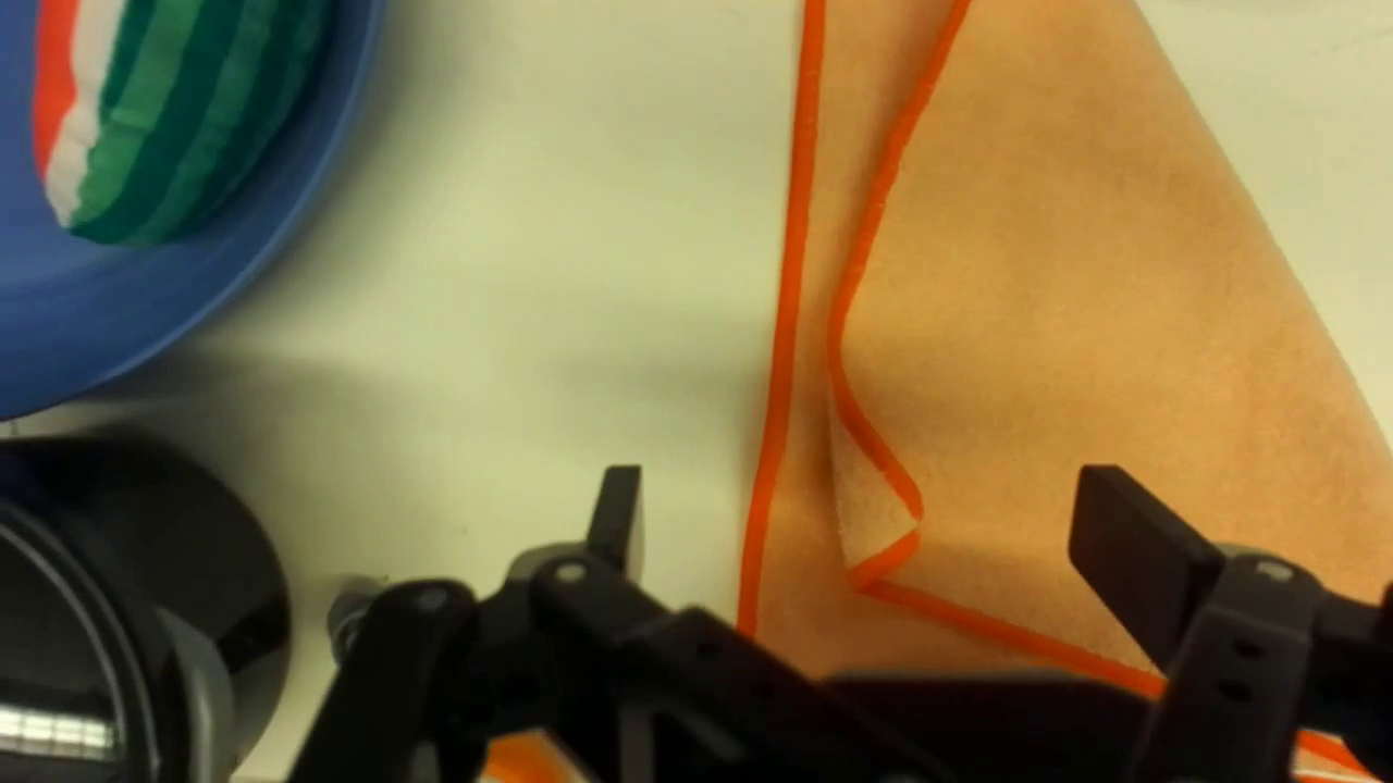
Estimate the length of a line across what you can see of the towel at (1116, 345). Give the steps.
True size ≈ 16.7 cm
Endpoints: (776, 326), (1341, 359)
Size in pixels = √((1341 − 776)² + (359 − 326)²) = 566 px
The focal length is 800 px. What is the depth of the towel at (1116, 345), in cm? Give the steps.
Distance = focal length × true size / size in pixels = 800 × 16.7 / 566 = 23.6 cm
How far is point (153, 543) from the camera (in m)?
0.180
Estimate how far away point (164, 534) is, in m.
0.187
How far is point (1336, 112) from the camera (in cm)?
23.3
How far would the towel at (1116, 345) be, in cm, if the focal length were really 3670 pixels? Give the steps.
Distance = focal length × true size / size in pixels = 3670 × 16.7 / 566 = 108.3 cm
